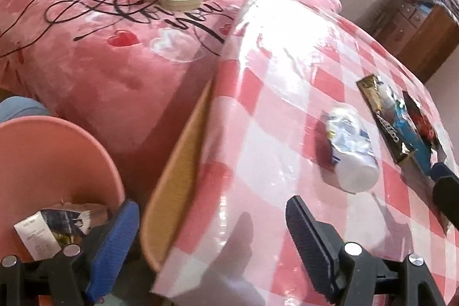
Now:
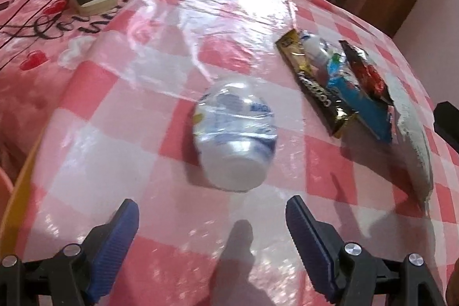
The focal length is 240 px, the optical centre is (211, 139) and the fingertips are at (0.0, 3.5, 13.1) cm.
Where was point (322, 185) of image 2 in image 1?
[394, 199]
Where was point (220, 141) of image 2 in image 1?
[352, 154]
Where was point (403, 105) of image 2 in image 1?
[446, 150]
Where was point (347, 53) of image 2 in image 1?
[406, 102]
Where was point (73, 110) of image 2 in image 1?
[241, 103]
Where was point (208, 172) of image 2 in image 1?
[339, 176]
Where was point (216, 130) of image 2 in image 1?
[346, 145]
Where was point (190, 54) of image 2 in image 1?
[303, 76]
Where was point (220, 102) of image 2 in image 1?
[342, 124]
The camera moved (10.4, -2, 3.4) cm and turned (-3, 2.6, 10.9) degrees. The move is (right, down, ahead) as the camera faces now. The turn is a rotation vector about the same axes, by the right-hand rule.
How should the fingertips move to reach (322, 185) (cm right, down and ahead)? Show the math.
Same point in image 1: (394, 199)
Lens distortion: too large to triangulate
Estimated depth ≈ 17.3 cm
Right of the camera ≈ 8.8 cm
Down from the camera ≈ 3.6 cm
From the fingertips = (right, down, depth) - fingertips = (8.8, 3.6, 17.3) - (0.0, 3.5, 13.1) = (8.8, 0.1, 4.2) cm
Between the fingers? no
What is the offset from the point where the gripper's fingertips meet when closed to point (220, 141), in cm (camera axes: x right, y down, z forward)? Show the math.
Same point in image 1: (352, 154)
Lens distortion: too large to triangulate
Estimated depth ≈ 14.7 cm
Right of the camera = (x - centre x) · depth / focal length = (220 - 211) · 14.7 / 240 = 0.6 cm
Down from the camera = (y - centre y) · depth / focal length = (141 - 139) · 14.7 / 240 = 0.1 cm
From the fingertips = (right, down, depth) - fingertips = (0.6, 0.1, 14.7) - (0.0, 3.5, 13.1) = (0.6, -3.4, 1.6) cm
Between the fingers? no
